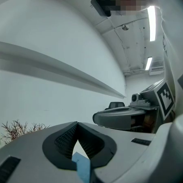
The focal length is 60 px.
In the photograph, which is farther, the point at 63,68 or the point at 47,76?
the point at 63,68

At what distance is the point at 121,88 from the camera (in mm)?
2619

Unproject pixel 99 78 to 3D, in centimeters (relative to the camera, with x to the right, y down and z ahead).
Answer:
(11.9, -19.8, 95.4)

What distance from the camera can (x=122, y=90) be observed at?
3.04 m

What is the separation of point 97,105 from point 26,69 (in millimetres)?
1151

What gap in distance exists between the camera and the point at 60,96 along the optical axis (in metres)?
0.58

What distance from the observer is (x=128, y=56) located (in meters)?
2.78

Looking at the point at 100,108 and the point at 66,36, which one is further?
the point at 100,108

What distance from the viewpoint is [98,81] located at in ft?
3.32

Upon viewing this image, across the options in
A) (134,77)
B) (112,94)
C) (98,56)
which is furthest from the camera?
(134,77)

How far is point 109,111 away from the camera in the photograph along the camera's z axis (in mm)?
150

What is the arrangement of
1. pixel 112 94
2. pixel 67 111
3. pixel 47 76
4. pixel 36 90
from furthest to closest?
pixel 112 94 > pixel 67 111 > pixel 47 76 > pixel 36 90

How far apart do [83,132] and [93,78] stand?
2.711 feet

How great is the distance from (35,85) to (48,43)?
0.36 meters

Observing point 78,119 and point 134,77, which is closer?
point 78,119

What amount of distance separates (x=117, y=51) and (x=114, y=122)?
10.098 ft

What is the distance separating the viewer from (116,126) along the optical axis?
10.0 centimetres

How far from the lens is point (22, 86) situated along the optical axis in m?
0.29

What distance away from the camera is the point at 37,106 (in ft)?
1.24

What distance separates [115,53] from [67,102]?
289.8cm

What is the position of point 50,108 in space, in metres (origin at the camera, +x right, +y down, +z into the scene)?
(-0.367, 0.157, 0.477)

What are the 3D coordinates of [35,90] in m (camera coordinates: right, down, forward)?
(-0.451, -0.007, 0.373)

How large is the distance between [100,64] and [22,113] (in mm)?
1252
